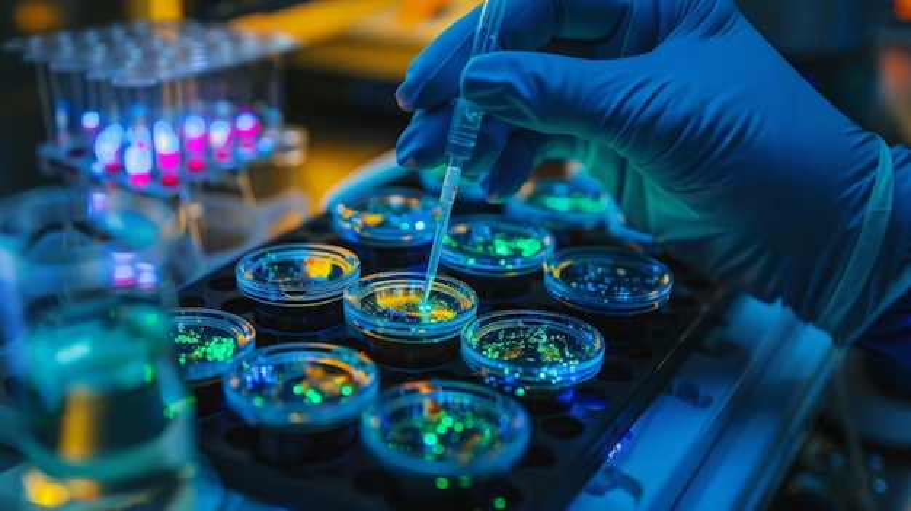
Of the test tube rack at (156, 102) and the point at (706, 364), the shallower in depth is the point at (706, 364).
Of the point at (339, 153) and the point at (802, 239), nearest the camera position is the point at (802, 239).
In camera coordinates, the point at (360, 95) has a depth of 0.754 m.
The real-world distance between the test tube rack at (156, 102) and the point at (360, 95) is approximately 0.191 m.
